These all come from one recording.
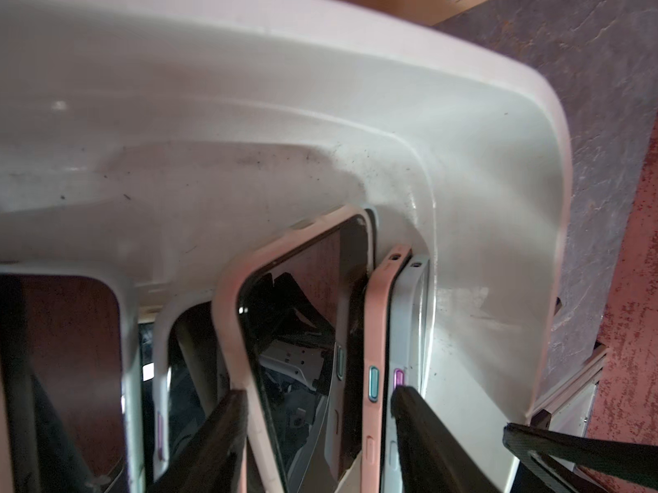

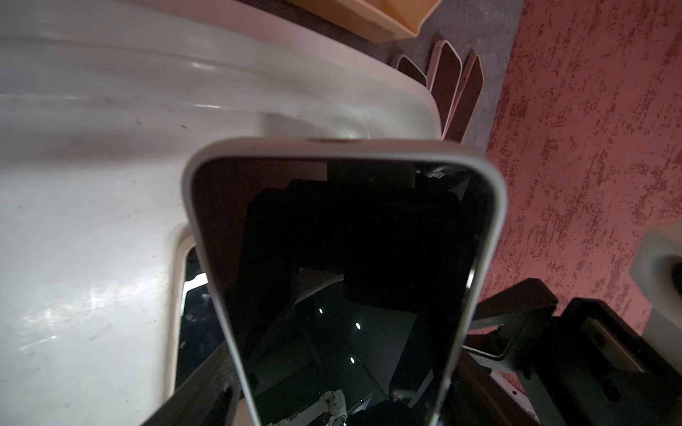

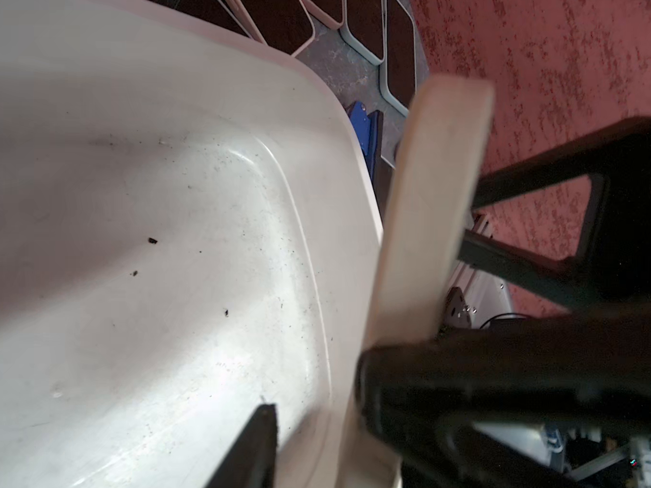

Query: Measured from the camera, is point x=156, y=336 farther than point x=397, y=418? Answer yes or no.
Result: yes
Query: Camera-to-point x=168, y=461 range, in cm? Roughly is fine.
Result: roughly 19 cm
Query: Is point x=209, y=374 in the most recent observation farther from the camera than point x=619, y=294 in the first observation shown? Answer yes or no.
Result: no
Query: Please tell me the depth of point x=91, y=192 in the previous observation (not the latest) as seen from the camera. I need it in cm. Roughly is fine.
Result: roughly 12 cm
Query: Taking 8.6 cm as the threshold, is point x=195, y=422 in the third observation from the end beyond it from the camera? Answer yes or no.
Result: yes
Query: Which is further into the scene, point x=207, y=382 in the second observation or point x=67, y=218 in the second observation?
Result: point x=67, y=218 in the second observation
